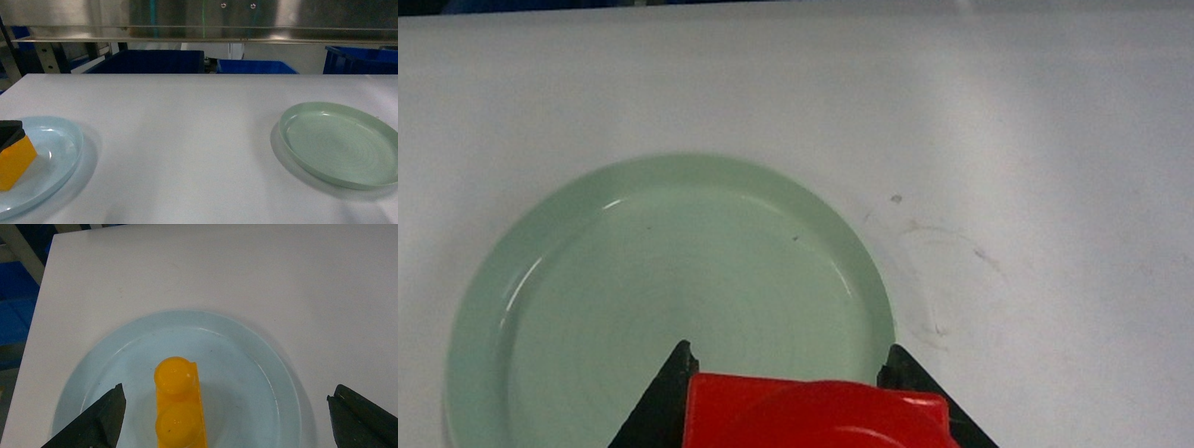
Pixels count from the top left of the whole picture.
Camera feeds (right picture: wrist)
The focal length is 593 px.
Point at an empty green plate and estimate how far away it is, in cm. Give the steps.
Location: (673, 304)
Edge pixels: (444, 406), (848, 225)
Apparent span = √((848 - 444)² + (406 - 225)²) = 443 px
Actual span ≈ 18.5 cm
Depth = focal length × actual span / apparent span = 593 × 18.5 / 443 = 24.8 cm
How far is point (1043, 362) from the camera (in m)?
0.25
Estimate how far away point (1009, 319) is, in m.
0.27
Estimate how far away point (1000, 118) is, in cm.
33.9
